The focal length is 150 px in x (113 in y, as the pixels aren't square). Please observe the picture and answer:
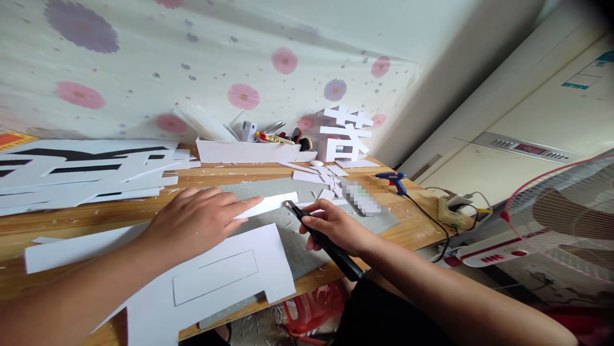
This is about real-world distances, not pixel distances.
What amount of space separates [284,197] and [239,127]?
1.417 feet

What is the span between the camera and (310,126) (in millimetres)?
641

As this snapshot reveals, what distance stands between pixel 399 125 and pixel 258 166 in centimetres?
78.3

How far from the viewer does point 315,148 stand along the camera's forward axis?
662 millimetres

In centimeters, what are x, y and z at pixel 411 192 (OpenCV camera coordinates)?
(40.5, 10.6, 58.0)

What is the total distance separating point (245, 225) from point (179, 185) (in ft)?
0.719

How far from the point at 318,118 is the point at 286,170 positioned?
0.311 m

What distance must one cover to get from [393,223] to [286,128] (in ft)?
1.817

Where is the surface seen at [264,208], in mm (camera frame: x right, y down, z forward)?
(-72, 86, 257)

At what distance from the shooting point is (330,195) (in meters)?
0.436

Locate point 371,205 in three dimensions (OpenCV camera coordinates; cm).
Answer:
(19.2, 13.3, 44.6)

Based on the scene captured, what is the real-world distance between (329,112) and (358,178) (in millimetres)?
345

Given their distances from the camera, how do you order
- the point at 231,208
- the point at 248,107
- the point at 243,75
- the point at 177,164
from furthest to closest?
the point at 248,107 → the point at 243,75 → the point at 177,164 → the point at 231,208

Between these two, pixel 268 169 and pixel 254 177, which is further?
pixel 268 169

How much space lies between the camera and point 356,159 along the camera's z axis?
0.670m

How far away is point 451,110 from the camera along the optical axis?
771 mm

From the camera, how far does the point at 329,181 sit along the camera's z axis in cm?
49.8

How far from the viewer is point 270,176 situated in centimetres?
46.7

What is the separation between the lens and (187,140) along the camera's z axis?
530 mm

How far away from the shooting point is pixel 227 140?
0.436 metres

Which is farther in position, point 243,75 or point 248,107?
point 248,107

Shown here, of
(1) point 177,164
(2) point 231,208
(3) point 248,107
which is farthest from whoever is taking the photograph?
(3) point 248,107

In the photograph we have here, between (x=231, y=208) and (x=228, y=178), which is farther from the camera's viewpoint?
(x=228, y=178)
